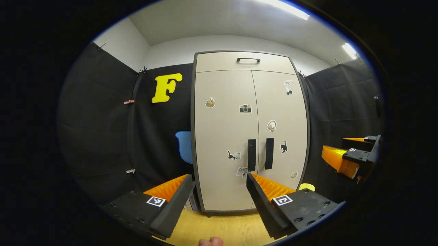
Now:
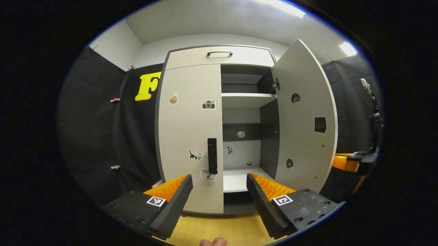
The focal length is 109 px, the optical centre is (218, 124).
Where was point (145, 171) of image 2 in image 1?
[164, 174]
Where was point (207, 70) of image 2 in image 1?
[239, 75]
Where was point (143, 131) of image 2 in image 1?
[162, 133]
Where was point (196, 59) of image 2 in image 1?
[227, 64]
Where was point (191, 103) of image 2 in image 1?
[228, 107]
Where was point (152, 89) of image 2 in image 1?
[170, 91]
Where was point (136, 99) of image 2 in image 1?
[153, 101]
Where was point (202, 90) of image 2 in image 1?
[237, 95]
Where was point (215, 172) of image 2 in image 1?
[253, 170]
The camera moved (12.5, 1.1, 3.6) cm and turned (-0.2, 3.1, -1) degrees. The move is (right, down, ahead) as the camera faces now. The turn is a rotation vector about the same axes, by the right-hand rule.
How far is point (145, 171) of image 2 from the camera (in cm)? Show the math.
In image 1: (164, 174)
Lens distortion: too large to triangulate
Depth ≈ 78.3 cm
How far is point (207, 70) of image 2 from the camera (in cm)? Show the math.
In image 1: (239, 75)
Lens distortion: too large to triangulate
Depth ≈ 41.4 cm
